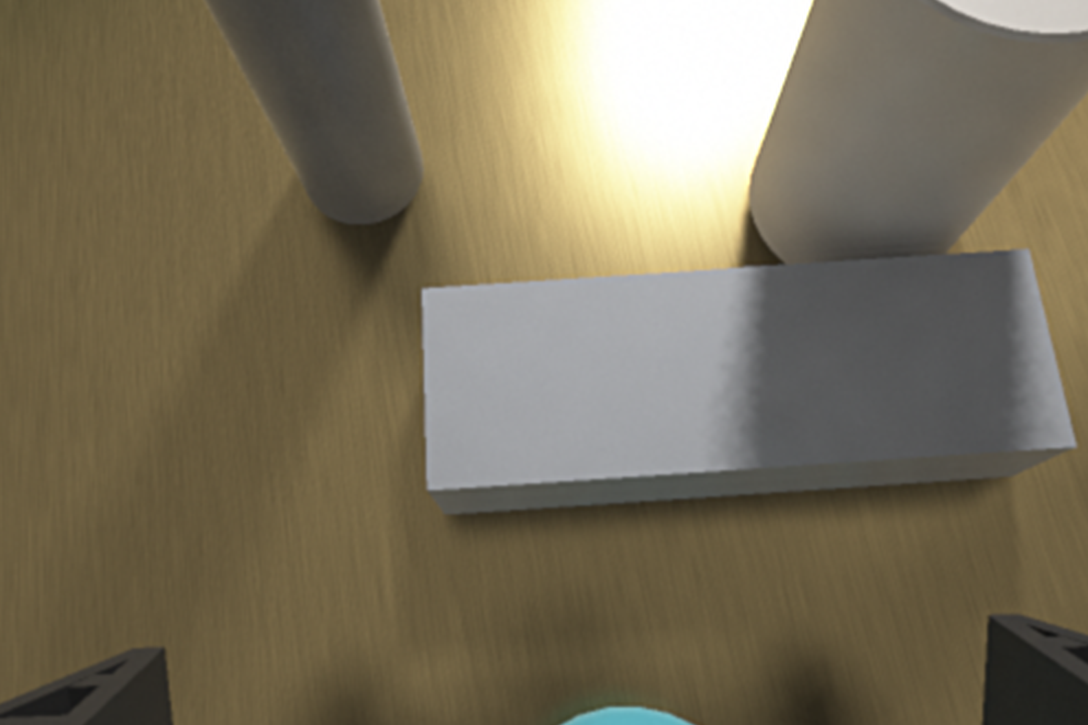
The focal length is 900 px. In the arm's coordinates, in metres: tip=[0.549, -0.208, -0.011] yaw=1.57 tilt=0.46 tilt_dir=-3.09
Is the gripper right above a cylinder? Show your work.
Cylinder: pixel (961, 16)
Where the gripper would land: (577, 685)
Gap right in the image: about 0.052 m
Gap up in the image: about 0.079 m
Image right, in the arm's axes = (cos(yaw), sin(yaw)) = (cos(1.57), sin(1.57)) = (0.001, 1.000)
Image up, in the arm's axes = (-sin(yaw), cos(yaw)) = (-1.000, 0.001)
Move = gap right * image right + gap up * image up = 0.052 * (0.001, 1.000) + 0.079 * (-1.000, 0.001) = (-0.079, 0.052) m
New position = tip + move = (0.549, -0.208) + (-0.079, 0.052) = (0.470, -0.156) m
Distance to move = sqrt((-0.079)^2 + 0.052^2) = 0.095 m
Lined up (within 0.02 m)? 0.095 >= 0.02, so no
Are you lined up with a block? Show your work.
Block: pixel (739, 381)
Where the gripper would land: (577, 685)
Gap right in the image: about 0.031 m
Gap up in the image: about 0.049 m
Image right, in the arm's axes = (cos(yaw), sin(yaw)) = (cos(1.57), sin(1.57)) = (0.001, 1.000)
Image up, in the arm's axes = (-sin(yaw), cos(yaw)) = (-1.000, 0.001)
Move = gap right * image right + gap up * image up = 0.031 * (0.001, 1.000) + 0.049 * (-1.000, 0.001) = (-0.049, 0.031) m
New position = tip + move = (0.549, -0.208) + (-0.049, 0.031) = (0.500, -0.177) m
Distance to move = sqrt((-0.049)^2 + 0.031^2) = 0.058 m
Lined up (within 0.02 m)? 0.058 >= 0.02, so no
